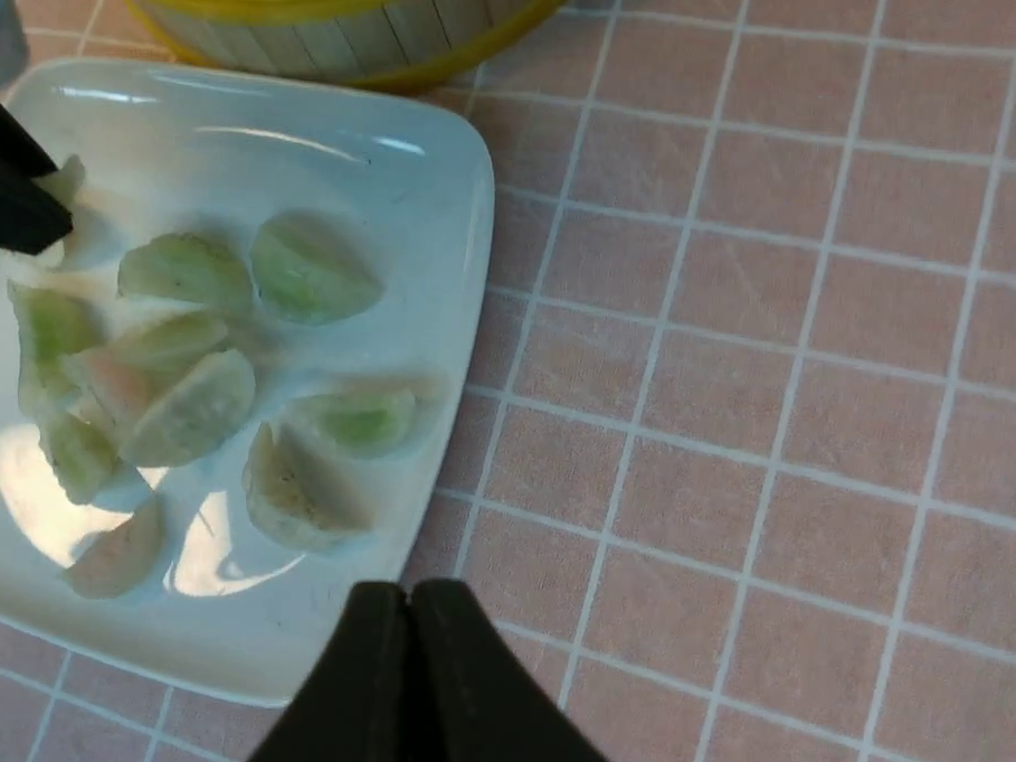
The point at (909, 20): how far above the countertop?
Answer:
Roughly 0.0 cm
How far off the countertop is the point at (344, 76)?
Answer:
Roughly 1.7 cm
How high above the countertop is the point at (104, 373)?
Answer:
Roughly 2.3 cm
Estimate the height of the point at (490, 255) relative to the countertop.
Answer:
Roughly 2.0 cm
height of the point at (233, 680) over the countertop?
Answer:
Roughly 1.6 cm
